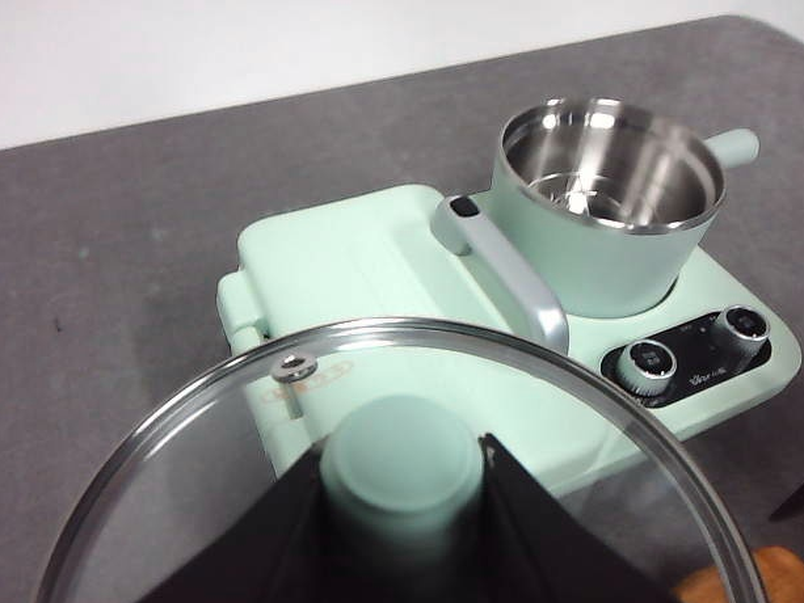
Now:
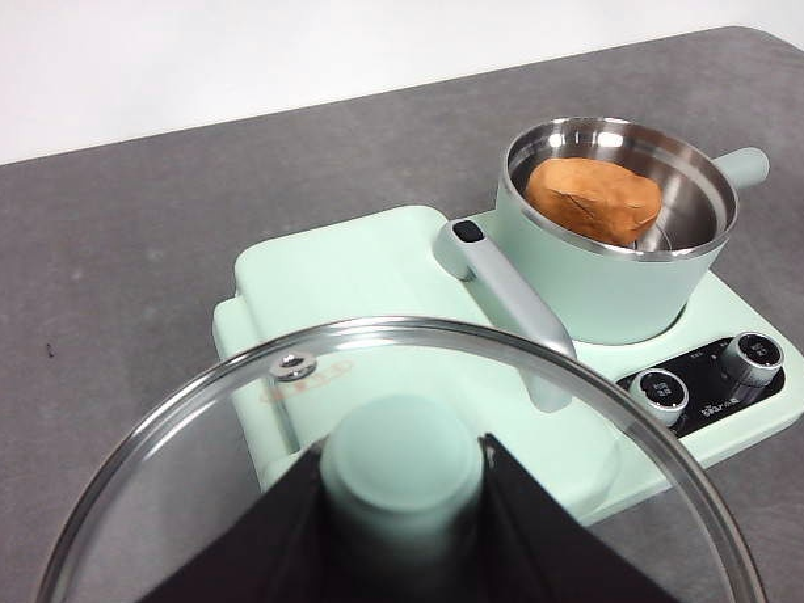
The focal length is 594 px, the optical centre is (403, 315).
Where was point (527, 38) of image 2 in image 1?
[525, 26]
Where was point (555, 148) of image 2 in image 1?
[549, 129]
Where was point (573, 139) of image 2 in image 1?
[567, 120]
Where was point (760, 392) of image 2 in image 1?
[747, 363]
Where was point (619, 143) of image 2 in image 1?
[611, 123]
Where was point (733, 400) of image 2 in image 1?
[721, 370]
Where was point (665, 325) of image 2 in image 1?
[656, 299]
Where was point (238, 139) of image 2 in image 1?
[239, 123]
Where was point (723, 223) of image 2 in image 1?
[711, 199]
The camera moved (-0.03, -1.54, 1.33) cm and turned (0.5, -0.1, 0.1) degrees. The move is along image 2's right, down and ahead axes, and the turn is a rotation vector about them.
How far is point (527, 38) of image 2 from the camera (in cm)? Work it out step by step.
Same point in image 1: (525, 26)
Lens distortion: small
With the camera's turn undone = (525, 26) rotated by (-0.5, 0.1, -0.1) degrees = (525, 32)
Shift in y = 32 - 38 = -6 px, too small to triangulate
Depth ≈ 80.2 cm
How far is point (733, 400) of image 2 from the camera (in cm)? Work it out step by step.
Same point in image 1: (721, 370)
Lens distortion: small
With the camera's turn undone = (721, 370) rotated by (-0.5, 0.1, -0.1) degrees = (723, 375)
Shift in y = 375 - 400 = -25 px
Pixels from centre = 375 - 315 = 60 px
Depth = (focal length · move down - pixels from centre · move ahead) / shift = (594 · (-1.54) - 60 · 1.33) / (-25) = (-914.76 - 79.8) / (-25) = -994.56 / (-25) = 39.8 cm
